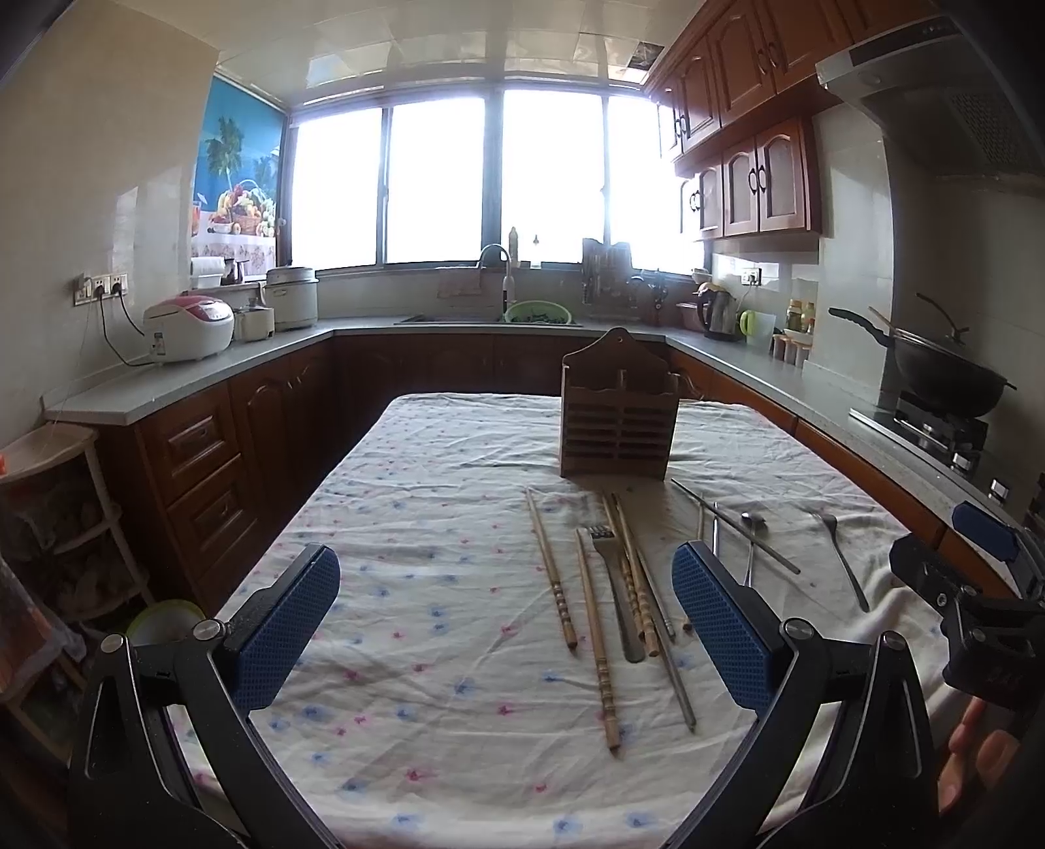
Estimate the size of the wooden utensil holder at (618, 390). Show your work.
Real span: about 19.1 cm
Edge pixels: (618, 474), (622, 329)
Apparent span = sqrt((622 - 618)^2 + (474 - 329)^2) = 145 px
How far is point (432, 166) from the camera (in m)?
2.015
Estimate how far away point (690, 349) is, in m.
1.305
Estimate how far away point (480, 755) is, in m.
0.173
